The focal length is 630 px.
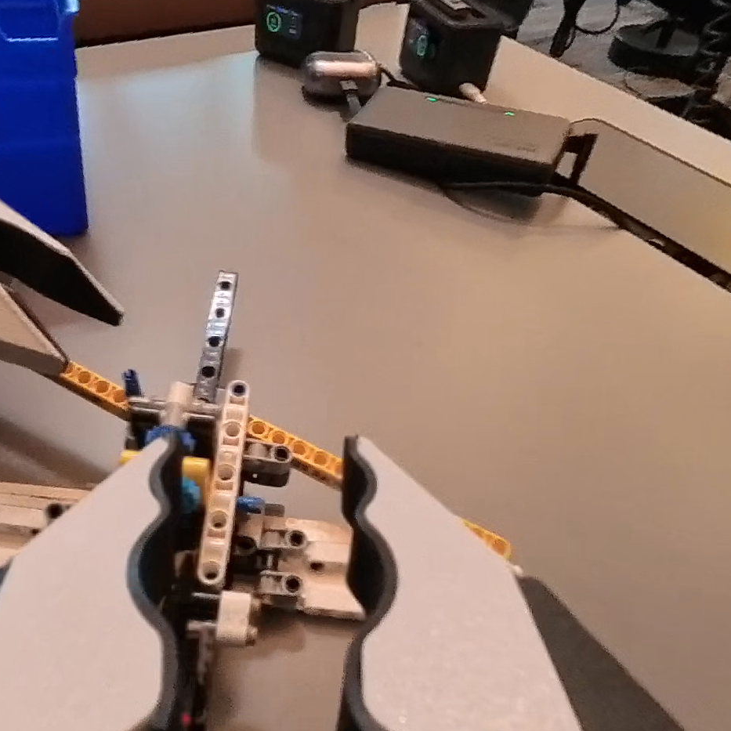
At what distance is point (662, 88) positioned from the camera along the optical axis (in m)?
2.939

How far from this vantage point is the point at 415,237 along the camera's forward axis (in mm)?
394

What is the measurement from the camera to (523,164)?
419mm

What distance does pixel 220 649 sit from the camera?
182mm

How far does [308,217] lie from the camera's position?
39.3 centimetres

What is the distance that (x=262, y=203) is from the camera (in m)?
0.397

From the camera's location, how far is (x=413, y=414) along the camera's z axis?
281mm

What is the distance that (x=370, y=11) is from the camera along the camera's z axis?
2.314 feet

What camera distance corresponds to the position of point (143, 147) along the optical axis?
0.430 m
